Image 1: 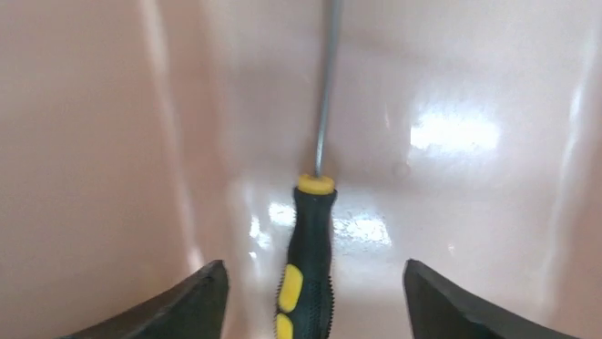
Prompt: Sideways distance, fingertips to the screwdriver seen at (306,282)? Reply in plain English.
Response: Roughly 0.006 m to the left for the screwdriver seen at (306,282).

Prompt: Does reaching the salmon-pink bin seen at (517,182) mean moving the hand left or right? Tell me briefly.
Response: Hmm, right.

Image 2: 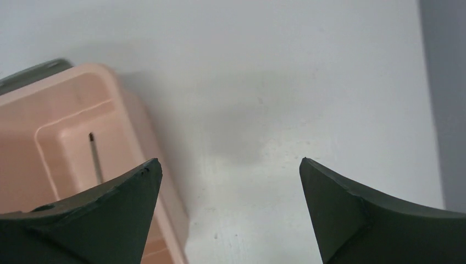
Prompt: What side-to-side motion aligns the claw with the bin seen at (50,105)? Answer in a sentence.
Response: It comes to 0.256 m to the left.

